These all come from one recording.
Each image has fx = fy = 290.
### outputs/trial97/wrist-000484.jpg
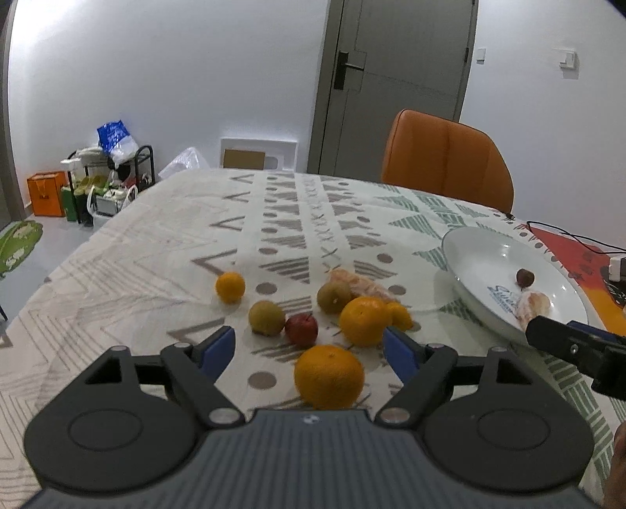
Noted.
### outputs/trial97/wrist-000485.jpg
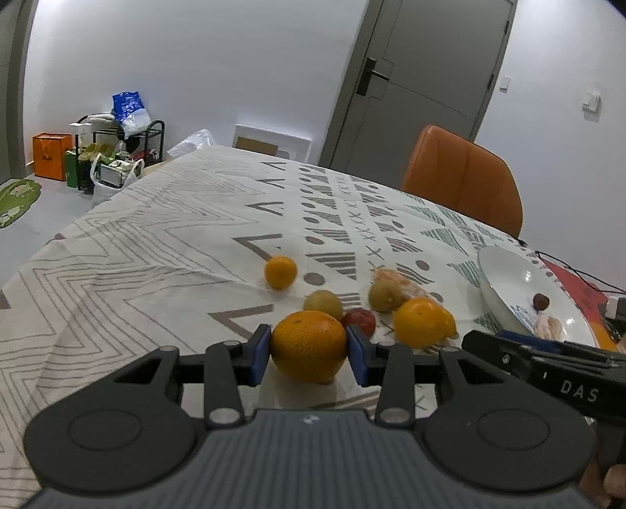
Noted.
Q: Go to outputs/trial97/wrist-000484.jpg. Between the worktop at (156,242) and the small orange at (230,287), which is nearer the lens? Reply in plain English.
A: It's the small orange.
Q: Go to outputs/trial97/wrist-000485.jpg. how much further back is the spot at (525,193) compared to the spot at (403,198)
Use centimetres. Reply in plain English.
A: It's 58.2 cm deeper.
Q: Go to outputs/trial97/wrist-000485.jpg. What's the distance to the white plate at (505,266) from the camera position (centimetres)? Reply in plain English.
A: Somewhere near 32.8 cm.
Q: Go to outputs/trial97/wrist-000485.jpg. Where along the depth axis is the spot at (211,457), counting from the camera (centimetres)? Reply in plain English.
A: 4.5 cm or so.
